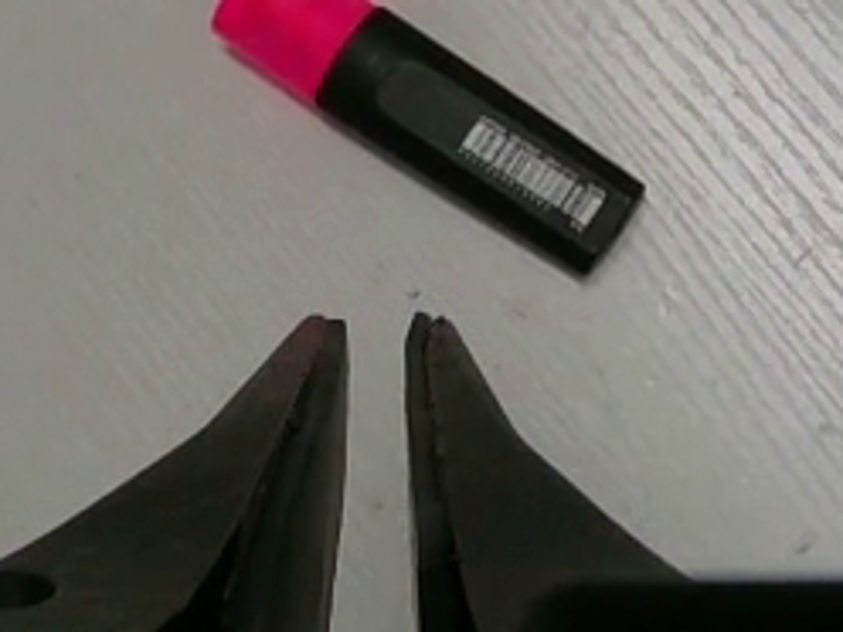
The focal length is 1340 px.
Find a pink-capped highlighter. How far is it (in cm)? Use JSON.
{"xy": [321, 39], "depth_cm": 30.0}
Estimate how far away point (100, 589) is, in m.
0.076
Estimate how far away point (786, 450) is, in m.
0.279
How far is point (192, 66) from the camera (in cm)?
32.3
